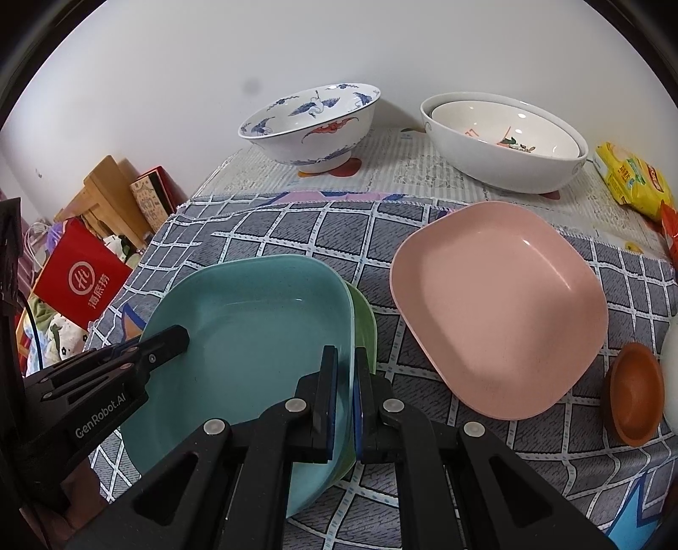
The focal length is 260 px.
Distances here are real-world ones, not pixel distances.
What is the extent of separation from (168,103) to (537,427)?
72.8 centimetres

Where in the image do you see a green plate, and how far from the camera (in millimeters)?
(364, 321), 134 millimeters

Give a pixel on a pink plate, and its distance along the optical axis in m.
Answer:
(495, 304), 0.155 m

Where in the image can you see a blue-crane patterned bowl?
[311,123]

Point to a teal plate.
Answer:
[249, 334]

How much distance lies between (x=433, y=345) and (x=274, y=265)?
0.10 meters

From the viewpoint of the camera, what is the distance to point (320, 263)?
0.460 feet

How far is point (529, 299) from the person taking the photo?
0.15m

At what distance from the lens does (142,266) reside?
28.2 cm

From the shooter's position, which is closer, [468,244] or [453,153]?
[468,244]

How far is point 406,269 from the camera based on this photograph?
0.17 metres

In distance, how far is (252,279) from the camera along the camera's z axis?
0.16 meters

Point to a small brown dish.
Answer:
(635, 394)

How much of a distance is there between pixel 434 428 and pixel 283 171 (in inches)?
13.75

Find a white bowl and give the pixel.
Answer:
(504, 144)

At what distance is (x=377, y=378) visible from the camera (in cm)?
9.5

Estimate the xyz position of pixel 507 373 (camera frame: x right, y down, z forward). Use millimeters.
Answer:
(99, 52, 129)

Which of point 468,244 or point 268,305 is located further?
point 468,244

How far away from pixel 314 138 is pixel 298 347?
202 mm

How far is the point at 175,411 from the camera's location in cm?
13.0

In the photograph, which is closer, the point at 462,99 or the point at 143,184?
the point at 462,99

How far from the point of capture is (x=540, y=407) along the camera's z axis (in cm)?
9.6

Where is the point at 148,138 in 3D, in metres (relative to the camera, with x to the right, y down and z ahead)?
(-0.494, -0.379, 0.437)
